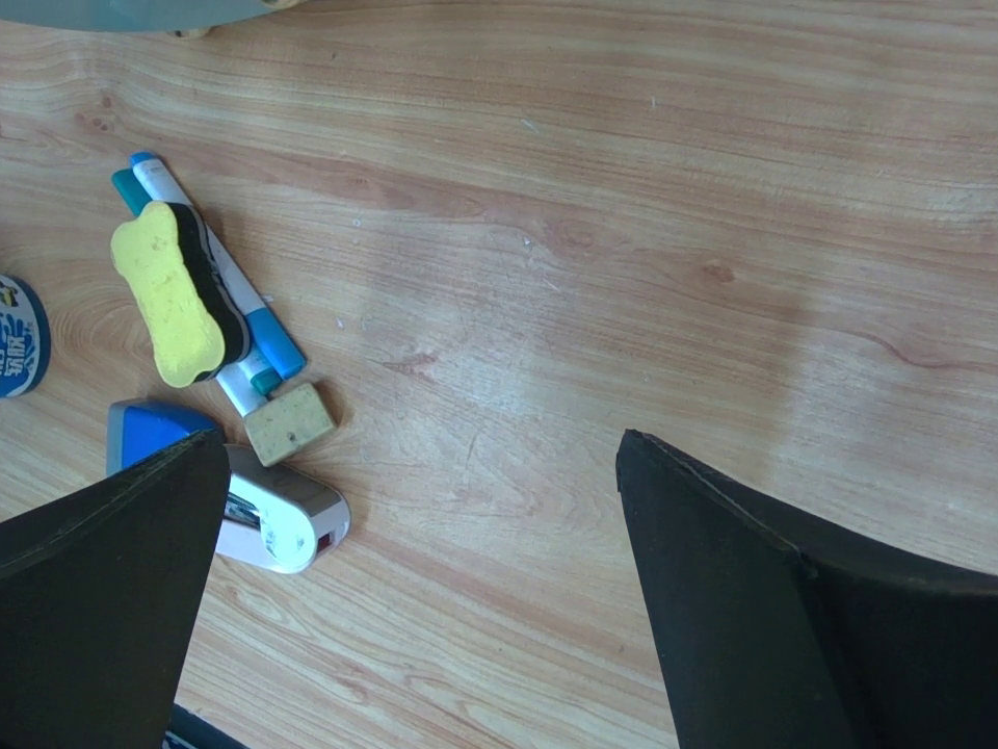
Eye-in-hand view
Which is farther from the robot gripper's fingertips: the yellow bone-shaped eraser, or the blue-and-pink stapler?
The yellow bone-shaped eraser
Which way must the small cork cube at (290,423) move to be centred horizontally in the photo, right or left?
Right
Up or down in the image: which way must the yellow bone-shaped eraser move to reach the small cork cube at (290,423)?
Down
